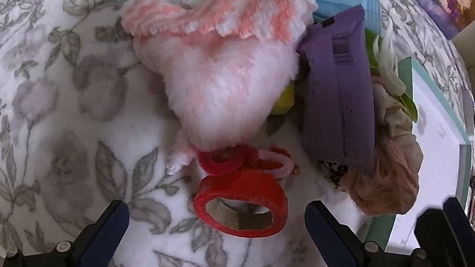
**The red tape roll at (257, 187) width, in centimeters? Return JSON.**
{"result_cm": 5.6}

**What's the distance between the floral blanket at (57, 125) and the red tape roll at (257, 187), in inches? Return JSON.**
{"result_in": 6.5}

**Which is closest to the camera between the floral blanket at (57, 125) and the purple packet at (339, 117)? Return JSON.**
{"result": "purple packet"}

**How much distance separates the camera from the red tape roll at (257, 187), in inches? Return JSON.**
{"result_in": 4.4}

